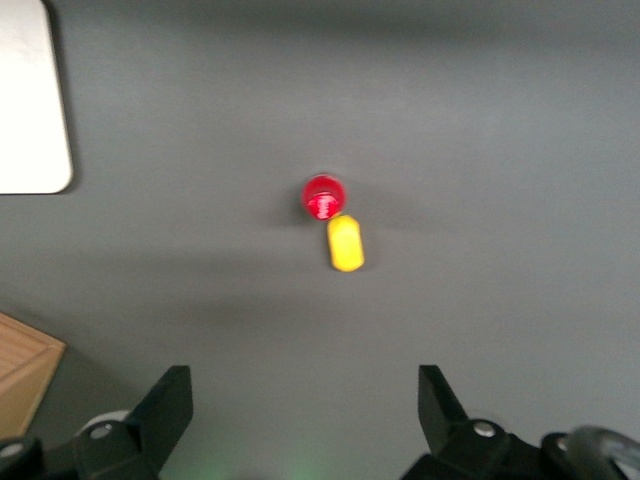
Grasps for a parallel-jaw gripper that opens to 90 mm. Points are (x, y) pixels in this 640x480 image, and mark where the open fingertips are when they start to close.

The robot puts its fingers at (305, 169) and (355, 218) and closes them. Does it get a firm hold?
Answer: Yes

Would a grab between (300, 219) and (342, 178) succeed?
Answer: Yes

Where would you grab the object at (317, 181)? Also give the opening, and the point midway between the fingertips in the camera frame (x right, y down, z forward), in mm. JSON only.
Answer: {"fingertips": [[295, 199], [346, 193]], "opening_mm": 53, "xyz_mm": [-4, -46, 405]}

